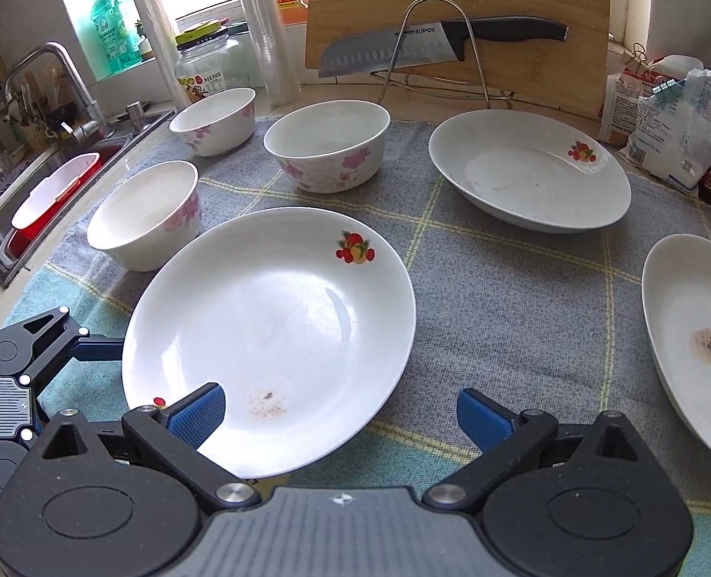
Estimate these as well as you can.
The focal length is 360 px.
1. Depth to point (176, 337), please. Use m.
0.221 metres
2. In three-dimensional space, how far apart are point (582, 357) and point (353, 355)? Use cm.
14.1 centimetres
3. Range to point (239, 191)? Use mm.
334 millimetres
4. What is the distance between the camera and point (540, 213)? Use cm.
25.7 centimetres
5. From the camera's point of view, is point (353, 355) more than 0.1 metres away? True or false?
true
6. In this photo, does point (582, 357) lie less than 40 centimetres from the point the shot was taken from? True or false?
true
